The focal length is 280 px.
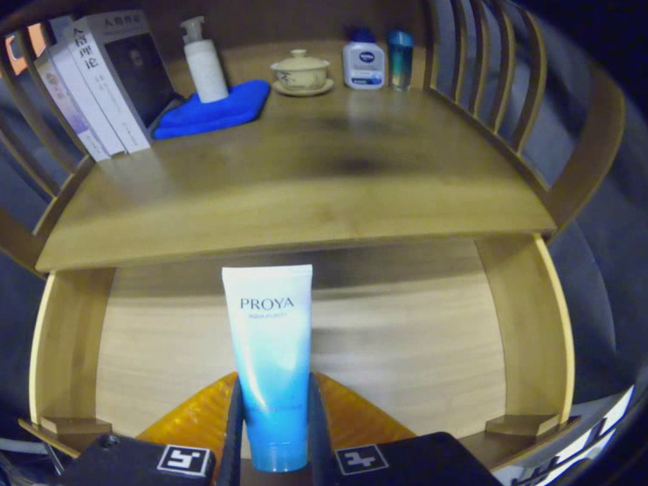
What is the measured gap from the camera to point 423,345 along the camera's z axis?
0.239m

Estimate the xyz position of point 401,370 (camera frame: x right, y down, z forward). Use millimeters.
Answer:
(77, 132, 224)

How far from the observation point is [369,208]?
201 millimetres

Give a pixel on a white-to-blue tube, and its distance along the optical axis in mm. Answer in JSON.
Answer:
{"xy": [270, 358], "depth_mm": 109}

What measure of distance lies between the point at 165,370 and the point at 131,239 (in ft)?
0.531

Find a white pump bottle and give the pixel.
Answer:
(203, 63)

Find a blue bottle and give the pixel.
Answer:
[399,57]

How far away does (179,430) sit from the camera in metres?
0.065

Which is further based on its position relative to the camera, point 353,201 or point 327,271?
point 327,271

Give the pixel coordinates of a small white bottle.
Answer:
[363, 63]

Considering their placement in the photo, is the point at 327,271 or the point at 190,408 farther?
the point at 327,271

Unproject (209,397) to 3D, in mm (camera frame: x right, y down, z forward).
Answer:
(-49, 79, 97)

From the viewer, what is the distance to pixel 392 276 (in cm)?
28.7

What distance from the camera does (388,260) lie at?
0.985ft

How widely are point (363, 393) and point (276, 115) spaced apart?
1.184 feet

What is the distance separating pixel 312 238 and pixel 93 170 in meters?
0.327

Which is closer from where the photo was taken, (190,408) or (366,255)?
(190,408)

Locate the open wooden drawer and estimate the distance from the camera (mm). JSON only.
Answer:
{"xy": [409, 340], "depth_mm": 243}

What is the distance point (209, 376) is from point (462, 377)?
0.252 meters

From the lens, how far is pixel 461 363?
0.225 metres

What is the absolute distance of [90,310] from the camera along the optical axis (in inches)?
8.93

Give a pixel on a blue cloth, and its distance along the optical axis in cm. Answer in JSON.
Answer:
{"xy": [216, 111], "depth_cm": 28.1}

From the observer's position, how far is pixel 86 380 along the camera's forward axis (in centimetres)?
18.2
